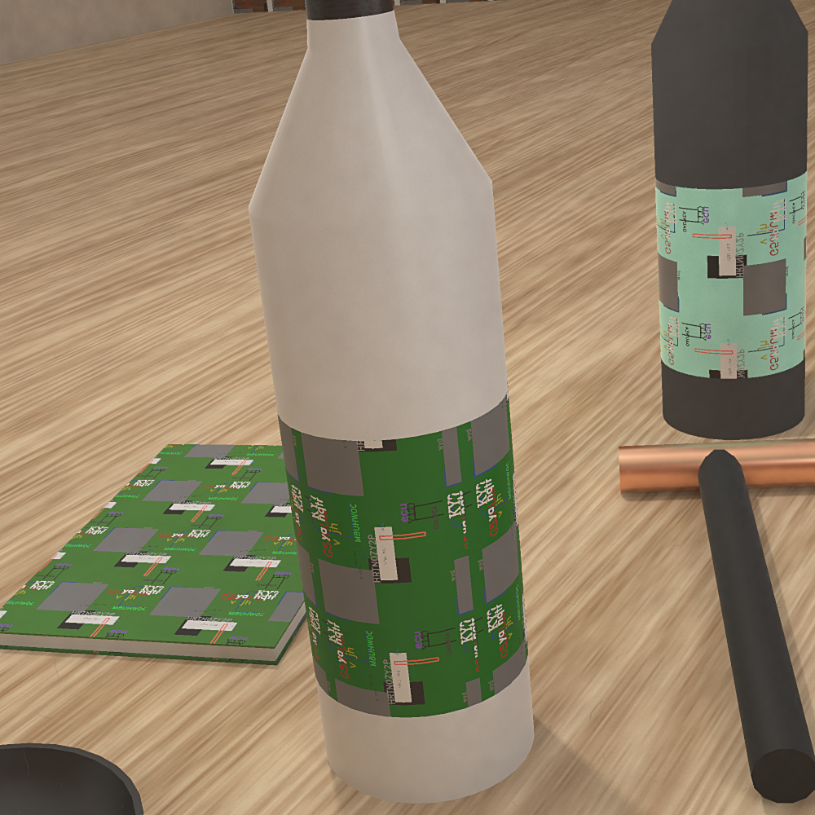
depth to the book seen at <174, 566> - 0.72 m
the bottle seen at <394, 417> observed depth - 0.47 m
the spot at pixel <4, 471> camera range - 0.89 m
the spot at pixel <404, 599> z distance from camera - 0.50 m
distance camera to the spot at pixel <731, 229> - 0.77 m
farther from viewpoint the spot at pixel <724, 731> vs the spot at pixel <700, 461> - The spot at pixel <700, 461>
